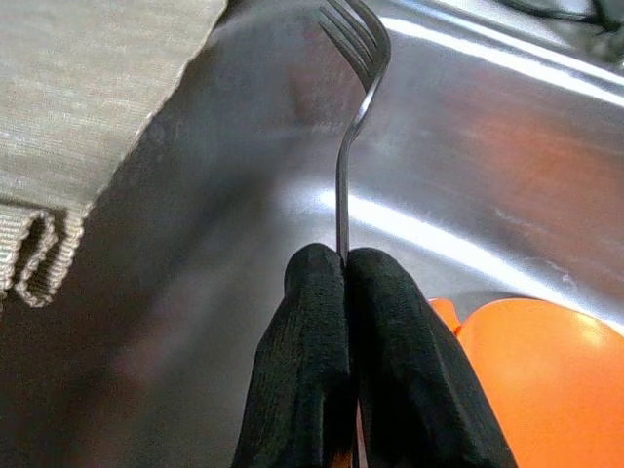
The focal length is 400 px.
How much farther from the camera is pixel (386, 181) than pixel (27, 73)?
~19.0 cm
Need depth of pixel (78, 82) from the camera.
~14.1 cm
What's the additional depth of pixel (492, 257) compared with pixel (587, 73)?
~9.5 cm
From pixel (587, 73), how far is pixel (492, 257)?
~15.7 cm
